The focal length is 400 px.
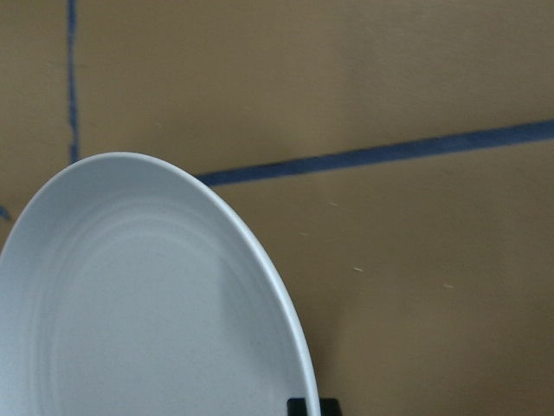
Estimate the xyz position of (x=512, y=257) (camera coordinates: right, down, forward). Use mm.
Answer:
(118, 26, 202)

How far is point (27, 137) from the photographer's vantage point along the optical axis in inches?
13.30

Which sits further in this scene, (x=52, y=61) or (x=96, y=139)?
(x=52, y=61)

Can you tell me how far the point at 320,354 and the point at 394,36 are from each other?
189 mm

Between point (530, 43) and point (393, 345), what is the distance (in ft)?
0.575

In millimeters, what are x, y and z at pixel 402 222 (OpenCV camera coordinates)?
(69, 9, 221)

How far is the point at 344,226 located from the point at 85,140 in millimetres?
215

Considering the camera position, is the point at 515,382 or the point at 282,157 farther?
the point at 282,157

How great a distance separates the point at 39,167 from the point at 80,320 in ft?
0.552

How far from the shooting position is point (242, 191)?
0.845 feet

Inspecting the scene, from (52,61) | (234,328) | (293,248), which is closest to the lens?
(234,328)

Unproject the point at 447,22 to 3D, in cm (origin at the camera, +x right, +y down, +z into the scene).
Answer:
(9.5, -10.3, 22.4)

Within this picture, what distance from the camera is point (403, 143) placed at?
22.6 cm

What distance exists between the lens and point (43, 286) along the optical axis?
22.9 centimetres

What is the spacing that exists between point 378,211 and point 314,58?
104mm

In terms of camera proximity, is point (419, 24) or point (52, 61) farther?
point (52, 61)

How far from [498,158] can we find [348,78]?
95 mm

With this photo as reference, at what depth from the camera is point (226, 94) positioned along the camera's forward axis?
0.271m

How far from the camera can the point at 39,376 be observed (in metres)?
0.230

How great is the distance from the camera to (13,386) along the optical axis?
0.231m

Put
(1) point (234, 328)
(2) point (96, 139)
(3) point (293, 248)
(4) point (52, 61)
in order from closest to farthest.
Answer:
(1) point (234, 328) → (3) point (293, 248) → (2) point (96, 139) → (4) point (52, 61)

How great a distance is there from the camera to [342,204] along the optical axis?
234 millimetres

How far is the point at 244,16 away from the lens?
27.1 cm
